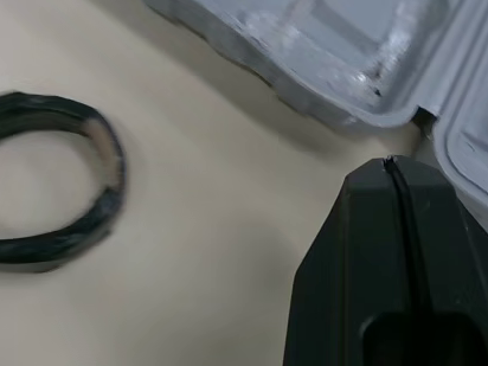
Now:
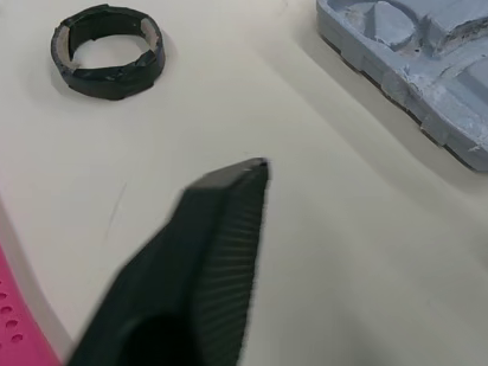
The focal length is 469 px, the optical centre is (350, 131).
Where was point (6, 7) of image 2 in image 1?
out of view
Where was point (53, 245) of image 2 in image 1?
out of view
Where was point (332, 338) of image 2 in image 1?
out of view
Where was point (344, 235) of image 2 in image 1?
out of view
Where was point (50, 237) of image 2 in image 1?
out of view
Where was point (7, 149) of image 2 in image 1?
out of view
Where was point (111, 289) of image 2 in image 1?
on the gripper
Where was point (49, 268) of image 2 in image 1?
out of view
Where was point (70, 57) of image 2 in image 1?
out of view
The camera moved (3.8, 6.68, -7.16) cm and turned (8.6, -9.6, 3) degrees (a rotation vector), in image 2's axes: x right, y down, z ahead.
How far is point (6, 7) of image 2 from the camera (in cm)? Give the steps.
In image 1: out of view, so can't triangulate
Depth ~ 20.2 cm
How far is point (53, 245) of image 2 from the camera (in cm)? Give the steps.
In image 1: out of view, so can't triangulate
Depth ~ 15.2 cm
